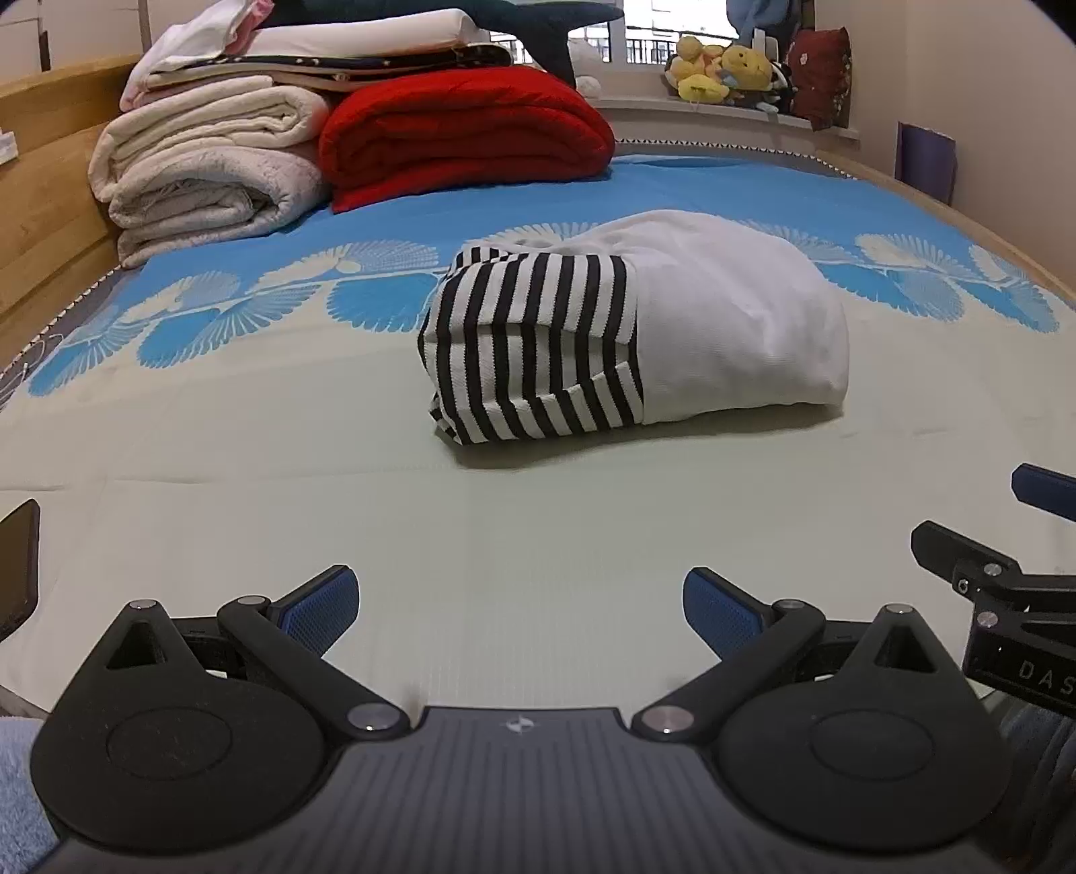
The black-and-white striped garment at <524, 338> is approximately 5.4 inches in width.
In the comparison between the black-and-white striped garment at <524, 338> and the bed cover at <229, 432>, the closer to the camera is the black-and-white striped garment.
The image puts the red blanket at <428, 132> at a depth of 32.0 inches.
